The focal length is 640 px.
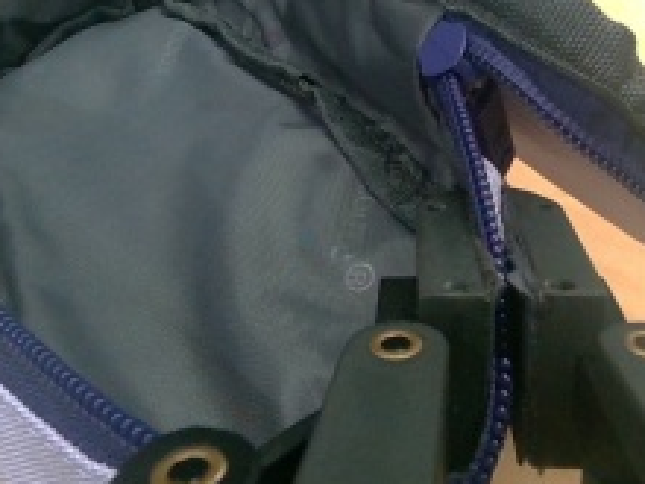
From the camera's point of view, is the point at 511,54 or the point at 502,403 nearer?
the point at 502,403

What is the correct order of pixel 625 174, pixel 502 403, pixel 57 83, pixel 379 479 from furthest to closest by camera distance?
pixel 57 83 → pixel 625 174 → pixel 502 403 → pixel 379 479

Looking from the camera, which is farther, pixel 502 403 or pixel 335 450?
pixel 502 403

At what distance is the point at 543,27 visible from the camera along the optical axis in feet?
0.35

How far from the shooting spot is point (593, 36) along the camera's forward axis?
0.10m

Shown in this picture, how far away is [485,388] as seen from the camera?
7.7 centimetres

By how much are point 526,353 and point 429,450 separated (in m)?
0.03

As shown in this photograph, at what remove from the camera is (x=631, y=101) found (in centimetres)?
10.1

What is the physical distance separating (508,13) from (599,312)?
0.208ft

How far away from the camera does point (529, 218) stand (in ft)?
0.30

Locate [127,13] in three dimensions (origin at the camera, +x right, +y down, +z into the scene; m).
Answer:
(-0.069, -0.083, 0.240)

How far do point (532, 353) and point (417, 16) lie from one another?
81 millimetres

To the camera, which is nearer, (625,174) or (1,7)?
(625,174)

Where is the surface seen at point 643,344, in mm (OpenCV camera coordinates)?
(36, 12, 67)

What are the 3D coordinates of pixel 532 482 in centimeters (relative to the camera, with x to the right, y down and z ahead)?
(6.2, 7.1, 18.4)

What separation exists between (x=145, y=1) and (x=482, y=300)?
0.676 feet

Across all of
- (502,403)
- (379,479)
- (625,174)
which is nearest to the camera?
(379,479)

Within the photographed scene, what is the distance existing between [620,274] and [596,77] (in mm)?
144

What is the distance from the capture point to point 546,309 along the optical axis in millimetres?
74

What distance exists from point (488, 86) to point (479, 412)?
0.07m

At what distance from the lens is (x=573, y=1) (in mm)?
104

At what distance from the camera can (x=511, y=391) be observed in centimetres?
8.1

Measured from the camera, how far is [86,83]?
21.8 centimetres
